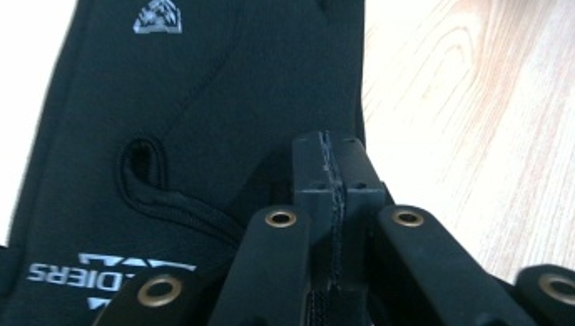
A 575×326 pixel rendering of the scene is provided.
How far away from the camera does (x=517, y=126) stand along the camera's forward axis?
0.563ft

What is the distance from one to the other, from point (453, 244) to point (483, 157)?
11.1 cm

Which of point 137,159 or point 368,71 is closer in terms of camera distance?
point 137,159

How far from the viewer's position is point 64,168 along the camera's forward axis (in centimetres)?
10.3

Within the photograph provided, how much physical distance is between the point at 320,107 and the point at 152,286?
0.308ft

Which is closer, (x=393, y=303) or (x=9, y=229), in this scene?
(x=393, y=303)

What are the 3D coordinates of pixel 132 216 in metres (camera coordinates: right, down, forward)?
(-0.043, 0.015, 0.102)

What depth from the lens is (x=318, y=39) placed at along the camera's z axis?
151 mm

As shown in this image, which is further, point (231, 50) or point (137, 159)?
point (231, 50)

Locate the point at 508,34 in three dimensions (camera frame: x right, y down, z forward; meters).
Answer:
(0.121, -0.070, 0.193)

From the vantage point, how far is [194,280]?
63 millimetres

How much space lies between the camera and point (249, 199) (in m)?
0.115

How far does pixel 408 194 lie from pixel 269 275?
99mm

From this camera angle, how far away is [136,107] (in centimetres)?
11.6

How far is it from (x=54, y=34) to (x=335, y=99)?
0.104 metres

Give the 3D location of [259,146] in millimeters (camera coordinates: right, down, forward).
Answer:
(-9, -6, 125)

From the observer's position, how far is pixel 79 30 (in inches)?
4.92

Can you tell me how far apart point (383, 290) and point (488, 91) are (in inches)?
5.61

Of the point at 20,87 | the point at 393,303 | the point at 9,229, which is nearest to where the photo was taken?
the point at 393,303

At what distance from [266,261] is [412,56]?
0.141 m

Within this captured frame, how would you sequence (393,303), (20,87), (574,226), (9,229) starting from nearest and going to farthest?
1. (393,303)
2. (9,229)
3. (20,87)
4. (574,226)

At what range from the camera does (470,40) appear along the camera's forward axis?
18.4cm

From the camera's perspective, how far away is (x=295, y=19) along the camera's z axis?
0.497 feet
